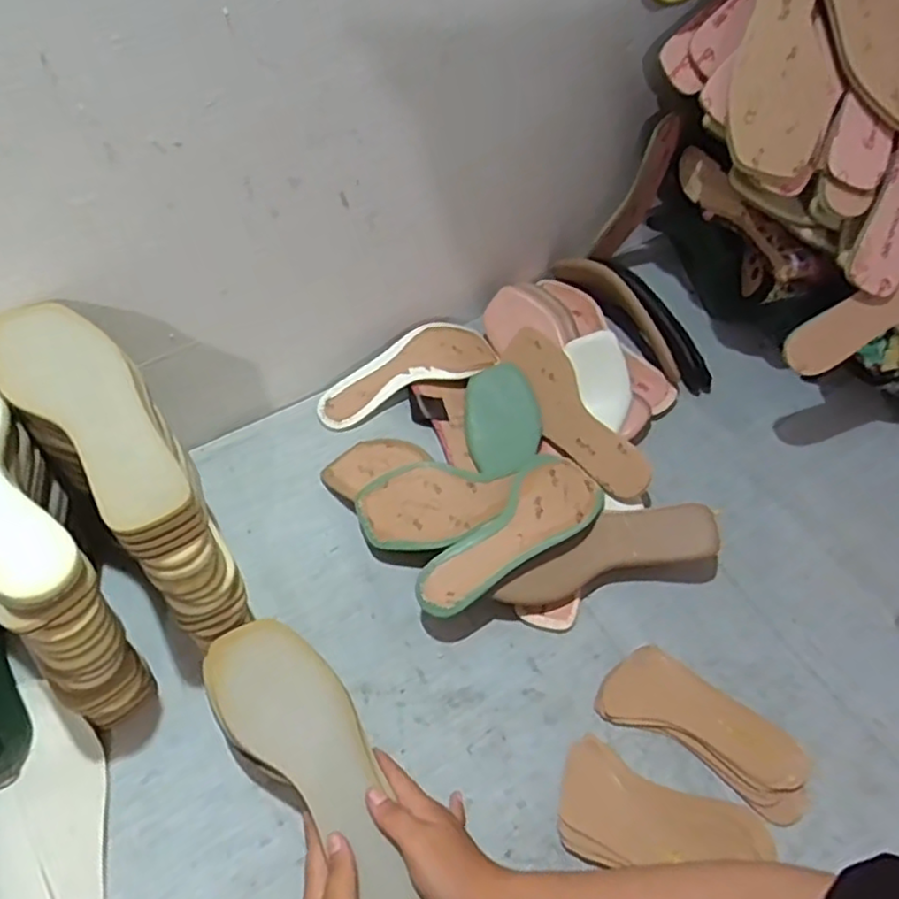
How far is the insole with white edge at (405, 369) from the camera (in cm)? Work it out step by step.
Opposite edges: (317, 411), (486, 340)
True size ≈ 21.9 cm
Size in the image = √((486 − 317)² + (411 − 340)²) = 183 px
Focal length ≈ 690 px
Depth = focal length × true size ÷ size in the image = 690 × 21.9 ÷ 183 = 82.6 cm
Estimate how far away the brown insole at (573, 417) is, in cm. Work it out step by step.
Opposite edges: (512, 338), (637, 500)
True size ≈ 22.7 cm
Size in the image = √((637 − 512)² + (500 − 338)²) = 205 px
Depth = focal length × true size ÷ size in the image = 690 × 22.7 ÷ 205 = 76.4 cm
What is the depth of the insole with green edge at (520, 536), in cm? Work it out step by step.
Opposite edges: (418, 601), (589, 477)
True size ≈ 20.4 cm
Size in the image = √((589 − 418)² + (601 − 477)²) = 211 px
Depth = focal length × true size ÷ size in the image = 690 × 20.4 ÷ 211 = 66.7 cm
